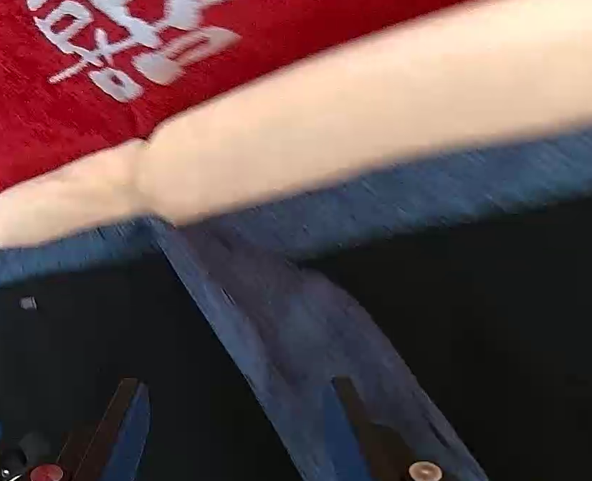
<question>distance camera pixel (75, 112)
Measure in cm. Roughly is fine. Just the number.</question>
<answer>29</answer>
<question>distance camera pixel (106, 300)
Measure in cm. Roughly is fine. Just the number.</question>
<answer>26</answer>
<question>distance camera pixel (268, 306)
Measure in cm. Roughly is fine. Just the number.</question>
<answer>19</answer>
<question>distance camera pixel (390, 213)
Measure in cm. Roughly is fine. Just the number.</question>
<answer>18</answer>
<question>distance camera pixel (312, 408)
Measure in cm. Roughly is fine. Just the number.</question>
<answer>16</answer>
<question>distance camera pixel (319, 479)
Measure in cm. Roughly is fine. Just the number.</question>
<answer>16</answer>
